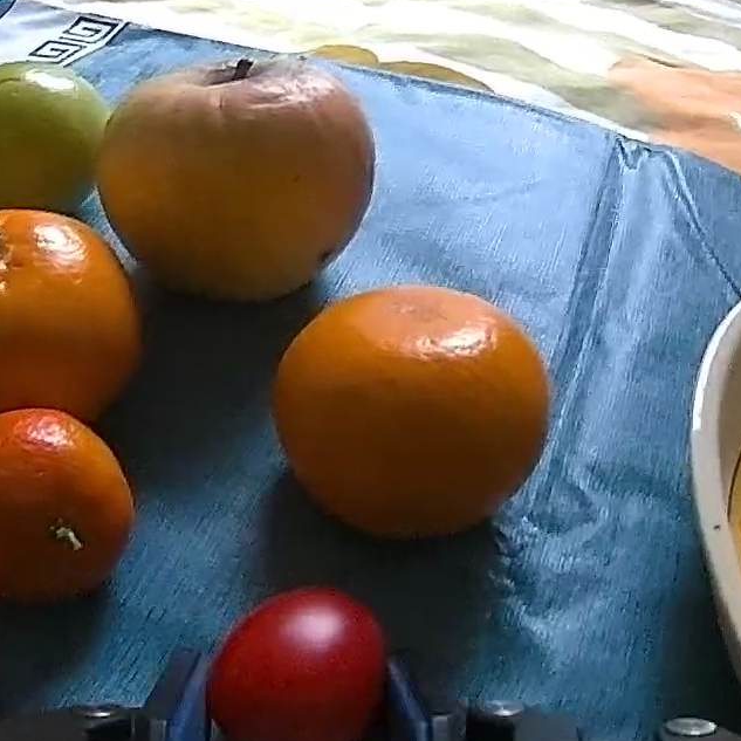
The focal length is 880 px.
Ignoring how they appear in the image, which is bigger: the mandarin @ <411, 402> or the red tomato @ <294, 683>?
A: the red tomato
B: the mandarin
B
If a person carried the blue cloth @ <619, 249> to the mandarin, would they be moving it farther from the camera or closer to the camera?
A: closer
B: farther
A
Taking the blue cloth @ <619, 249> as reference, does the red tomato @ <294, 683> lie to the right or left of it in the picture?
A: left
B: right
A
